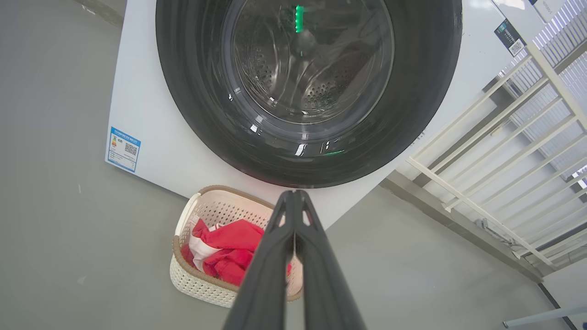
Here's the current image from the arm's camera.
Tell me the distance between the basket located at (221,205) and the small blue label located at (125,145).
27.6 cm
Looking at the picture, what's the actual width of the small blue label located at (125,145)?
7.6 cm
